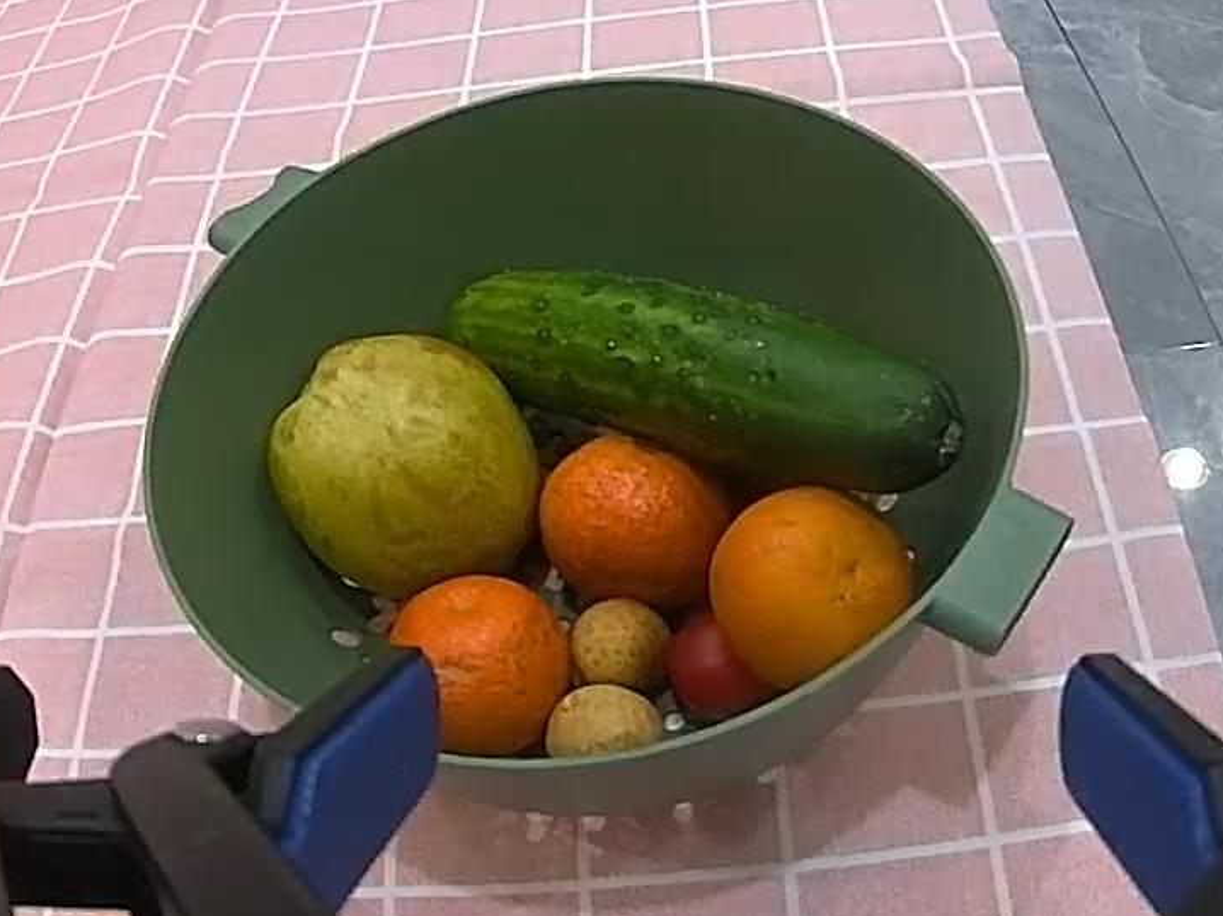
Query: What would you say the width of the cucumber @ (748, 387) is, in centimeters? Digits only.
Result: 3.8
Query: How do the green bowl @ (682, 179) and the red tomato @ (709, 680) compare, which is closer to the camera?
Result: red tomato
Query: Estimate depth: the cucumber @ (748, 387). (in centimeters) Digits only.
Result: 27.6
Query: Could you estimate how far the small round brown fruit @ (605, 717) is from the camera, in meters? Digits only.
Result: 0.275
